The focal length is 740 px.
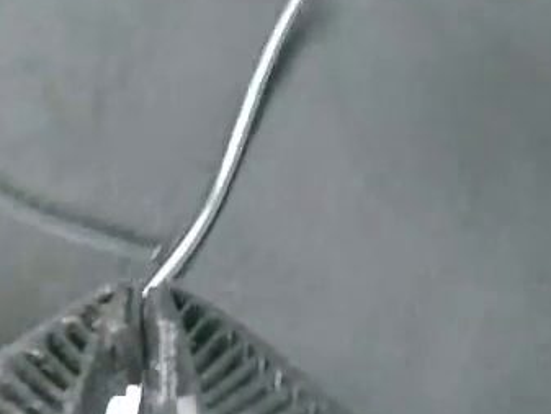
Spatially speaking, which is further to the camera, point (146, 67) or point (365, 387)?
point (365, 387)

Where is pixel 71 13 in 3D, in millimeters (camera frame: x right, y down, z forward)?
(-57, -55, 205)

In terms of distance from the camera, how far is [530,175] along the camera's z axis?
22.8 centimetres

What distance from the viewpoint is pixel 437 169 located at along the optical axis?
22.5 cm

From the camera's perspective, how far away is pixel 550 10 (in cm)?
21.6

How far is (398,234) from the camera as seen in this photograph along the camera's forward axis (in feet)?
0.752

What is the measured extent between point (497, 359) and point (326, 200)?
2.92 inches

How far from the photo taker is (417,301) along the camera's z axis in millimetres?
235

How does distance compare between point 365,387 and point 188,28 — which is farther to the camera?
point 365,387

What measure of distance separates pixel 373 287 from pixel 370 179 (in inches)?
1.33

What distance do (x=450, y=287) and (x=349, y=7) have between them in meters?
0.089

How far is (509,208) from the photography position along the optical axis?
0.230 m

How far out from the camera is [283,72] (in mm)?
214

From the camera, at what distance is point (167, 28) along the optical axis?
20.8cm

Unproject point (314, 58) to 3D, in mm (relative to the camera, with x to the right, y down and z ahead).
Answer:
(11, -42, 214)

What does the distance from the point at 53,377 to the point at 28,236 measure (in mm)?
131
